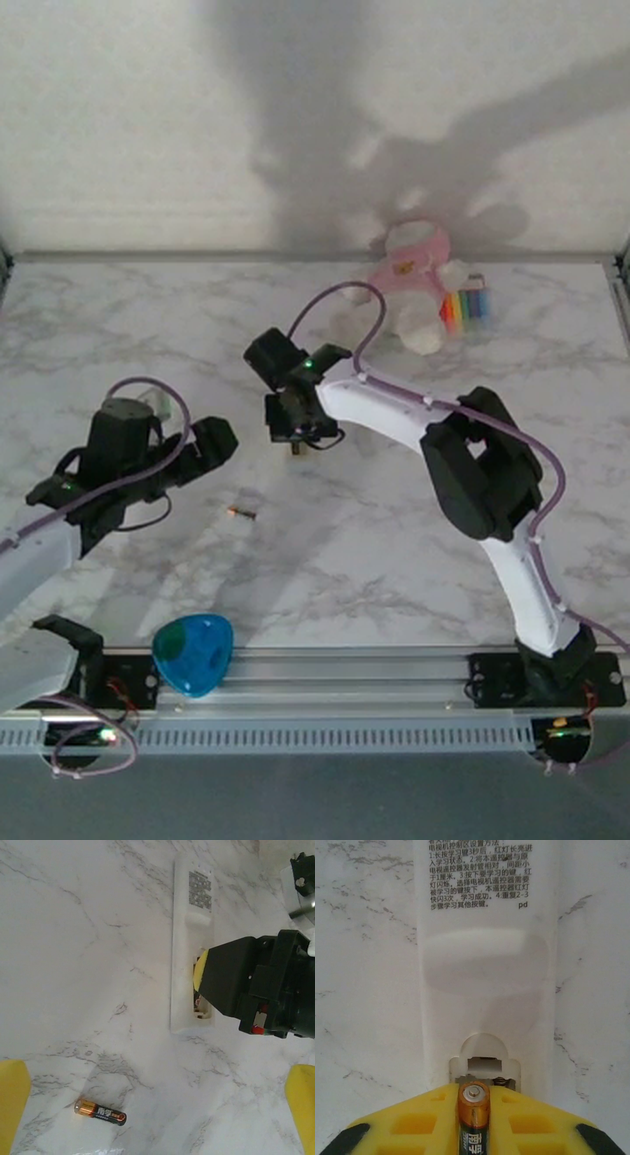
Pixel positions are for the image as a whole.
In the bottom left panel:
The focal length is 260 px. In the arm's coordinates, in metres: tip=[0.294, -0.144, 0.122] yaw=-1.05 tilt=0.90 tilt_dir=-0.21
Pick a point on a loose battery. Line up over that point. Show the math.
Loose battery: pixel (100, 1110)
Going straight down, the gripper lands at: (56, 1049)
Error right in the image: about 0.031 m
Error up in the image: about -0.046 m
Image right, in the arm's axes = (cos(yaw), sin(yaw)) = (cos(-1.05), sin(-1.05)) = (0.498, -0.867)
Image up, in the arm's axes = (-sin(yaw), cos(yaw)) = (0.867, 0.498)
Move = error right * image right + error up * image up = 0.031 * (0.498, -0.867) + (-0.046) * (0.867, 0.498) = (-0.024, -0.050) m
Goal = tip + move = (0.294, -0.144) + (-0.024, -0.050) = (0.270, -0.194) m
Length of the move = sqrt((-0.024)^2 + (-0.050)^2) = 0.055 m
Lined up to begin with (within 0.02 m)? 0.055 >= 0.02, so no
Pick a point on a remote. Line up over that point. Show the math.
Remote: pixel (190, 938)
Going straight down, the gripper lands at: (56, 1049)
Error right in the image: about 0.113 m
Error up in the image: about 0.101 m
Image right, in the arm's axes = (cos(yaw), sin(yaw)) = (cos(-1.05), sin(-1.05)) = (0.498, -0.867)
Image up, in the arm's axes = (-sin(yaw), cos(yaw)) = (0.867, 0.498)
Move = error right * image right + error up * image up = 0.113 * (0.498, -0.867) + 0.101 * (0.867, 0.498) = (0.144, -0.048) m
Goal = tip + move = (0.294, -0.144) + (0.144, -0.048) = (0.438, -0.192) m
Length of the move = sqrt(0.144^2 + (-0.048)^2) = 0.152 m
Lined up to begin with (within 0.02 m)? 0.152 >= 0.02, so no
